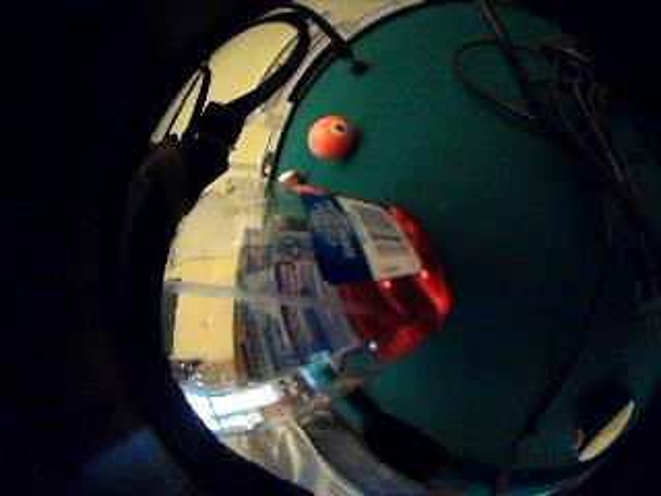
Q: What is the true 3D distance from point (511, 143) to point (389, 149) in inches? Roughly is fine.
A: 4 in
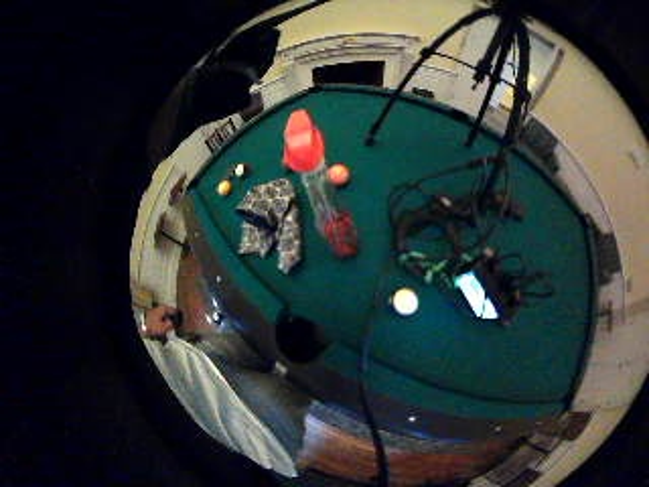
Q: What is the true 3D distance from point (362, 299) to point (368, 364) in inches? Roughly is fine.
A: 5 in
